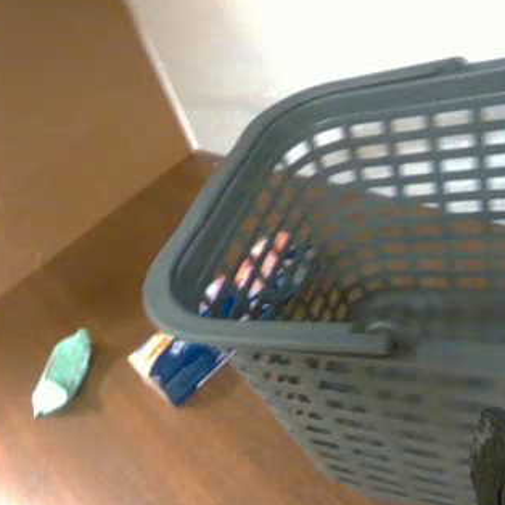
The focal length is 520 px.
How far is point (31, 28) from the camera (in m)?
0.906
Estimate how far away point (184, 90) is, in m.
1.050
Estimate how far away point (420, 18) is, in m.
0.561
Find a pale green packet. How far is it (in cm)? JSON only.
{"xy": [66, 369], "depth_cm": 71.6}
